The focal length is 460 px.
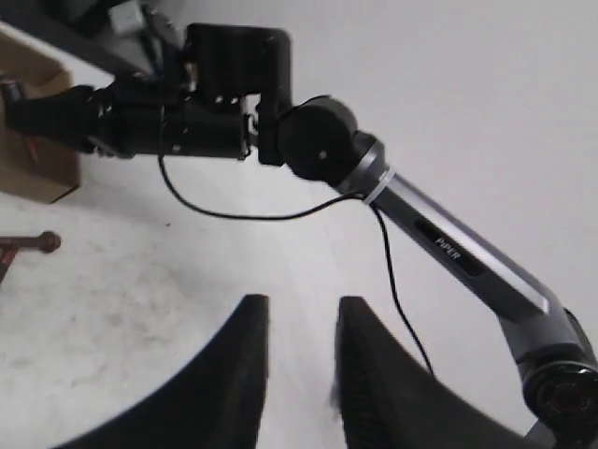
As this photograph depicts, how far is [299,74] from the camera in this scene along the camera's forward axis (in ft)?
3.608

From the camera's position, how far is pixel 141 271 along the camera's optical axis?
471 mm

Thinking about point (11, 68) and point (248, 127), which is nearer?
point (248, 127)

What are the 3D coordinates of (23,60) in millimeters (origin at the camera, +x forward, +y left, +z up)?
(459, 272, 142)

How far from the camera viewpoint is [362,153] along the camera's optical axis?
376 mm

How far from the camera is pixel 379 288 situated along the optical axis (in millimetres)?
903

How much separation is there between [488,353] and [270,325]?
1.279ft

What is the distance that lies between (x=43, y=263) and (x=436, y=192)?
0.680 meters

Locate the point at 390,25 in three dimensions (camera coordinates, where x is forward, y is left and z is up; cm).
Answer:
(98.8, -19.2, 38.0)

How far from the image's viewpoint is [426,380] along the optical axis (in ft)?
0.260

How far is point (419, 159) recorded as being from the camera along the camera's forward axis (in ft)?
2.973

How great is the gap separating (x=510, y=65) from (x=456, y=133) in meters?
0.146

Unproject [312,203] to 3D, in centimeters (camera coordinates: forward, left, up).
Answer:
(94.2, -2.6, 0.2)

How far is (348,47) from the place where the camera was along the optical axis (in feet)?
3.399

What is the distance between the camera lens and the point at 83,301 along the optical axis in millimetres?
401

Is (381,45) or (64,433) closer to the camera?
(64,433)

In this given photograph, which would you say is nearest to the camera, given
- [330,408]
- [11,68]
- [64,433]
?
[64,433]

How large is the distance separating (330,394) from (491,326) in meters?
0.301

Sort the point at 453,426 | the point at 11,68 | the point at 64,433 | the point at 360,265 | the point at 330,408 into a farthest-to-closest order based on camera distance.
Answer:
the point at 360,265, the point at 330,408, the point at 11,68, the point at 64,433, the point at 453,426

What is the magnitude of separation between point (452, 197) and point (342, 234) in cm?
23.8

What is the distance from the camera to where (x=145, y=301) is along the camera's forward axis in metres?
0.458

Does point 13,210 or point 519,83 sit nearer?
point 13,210

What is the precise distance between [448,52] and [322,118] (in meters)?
0.645
